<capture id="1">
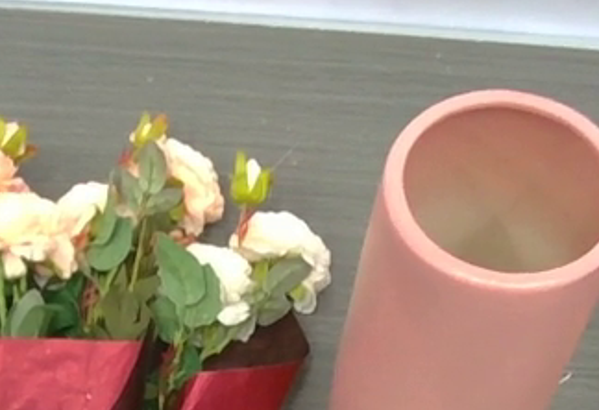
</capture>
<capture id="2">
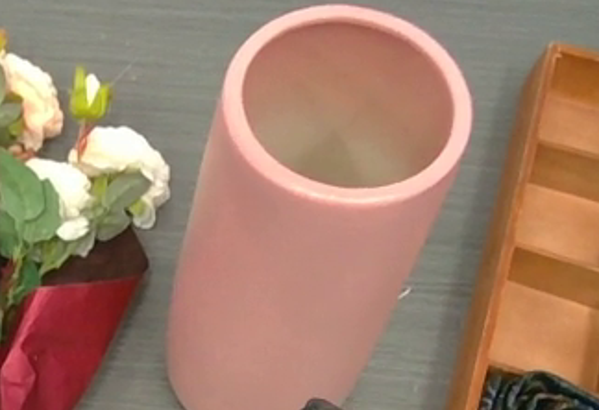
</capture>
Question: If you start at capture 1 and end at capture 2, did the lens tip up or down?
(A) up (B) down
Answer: B

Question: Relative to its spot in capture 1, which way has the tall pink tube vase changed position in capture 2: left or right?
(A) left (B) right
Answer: A

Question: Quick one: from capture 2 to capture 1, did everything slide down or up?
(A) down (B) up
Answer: A

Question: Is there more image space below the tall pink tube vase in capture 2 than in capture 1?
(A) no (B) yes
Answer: B

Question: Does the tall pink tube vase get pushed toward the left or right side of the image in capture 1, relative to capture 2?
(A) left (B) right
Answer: B

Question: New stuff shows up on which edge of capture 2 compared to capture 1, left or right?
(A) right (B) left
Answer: A

